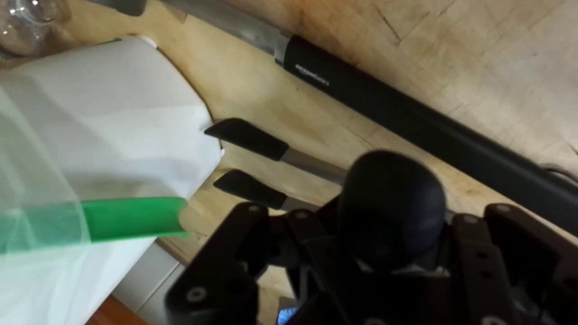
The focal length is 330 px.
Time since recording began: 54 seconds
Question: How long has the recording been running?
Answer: 54 seconds

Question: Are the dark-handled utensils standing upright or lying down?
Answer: Lying down

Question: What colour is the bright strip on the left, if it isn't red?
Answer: Green

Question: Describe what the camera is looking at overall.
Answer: The camera looks down at a worn wooden surface with several long, dark-handled items lying on it. A white object and something bright green seen beside clear plastic are on the left. Black gripper parts cover the bottom of the view.

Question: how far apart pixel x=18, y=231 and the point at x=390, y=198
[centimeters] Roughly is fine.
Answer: 18

